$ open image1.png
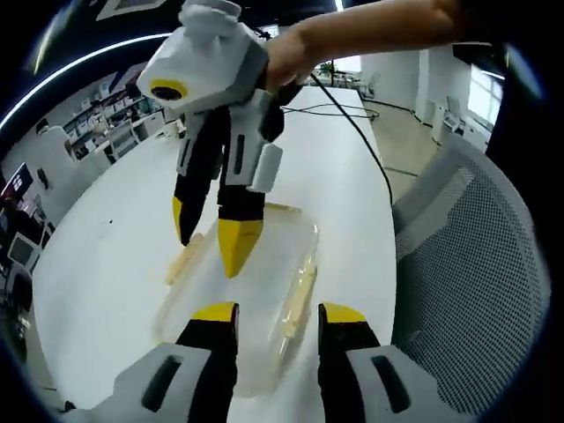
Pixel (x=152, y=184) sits 41.0 cm from the camera.
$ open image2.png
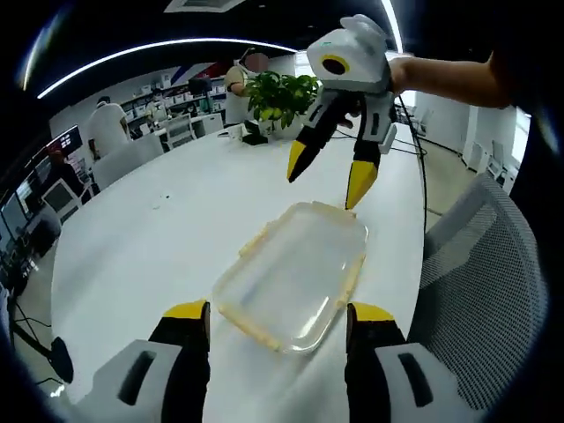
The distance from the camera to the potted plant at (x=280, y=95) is 62.2 cm.
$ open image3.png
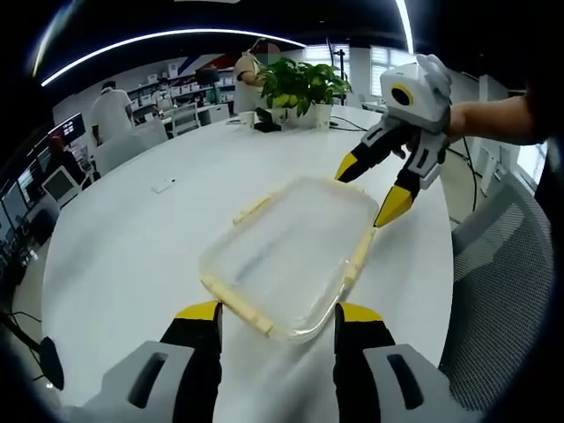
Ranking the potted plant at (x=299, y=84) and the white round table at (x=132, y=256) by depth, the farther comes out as the potted plant.
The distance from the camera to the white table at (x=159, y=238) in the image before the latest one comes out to 31.7 cm.
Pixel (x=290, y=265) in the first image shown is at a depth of 22.5 cm.
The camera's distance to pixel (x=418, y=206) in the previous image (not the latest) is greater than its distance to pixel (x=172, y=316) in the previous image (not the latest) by 26.1 cm.
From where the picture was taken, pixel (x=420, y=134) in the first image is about 270.2 cm away.
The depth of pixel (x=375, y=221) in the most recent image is 17.3 cm.
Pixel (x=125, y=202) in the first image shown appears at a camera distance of 37.3 cm.
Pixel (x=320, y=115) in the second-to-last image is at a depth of 18.9 cm.
